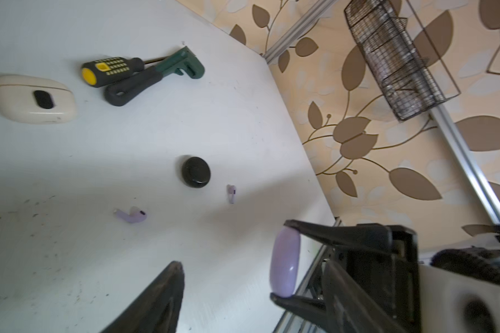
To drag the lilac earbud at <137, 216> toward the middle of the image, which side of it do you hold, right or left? right
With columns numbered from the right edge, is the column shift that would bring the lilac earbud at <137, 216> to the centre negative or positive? negative
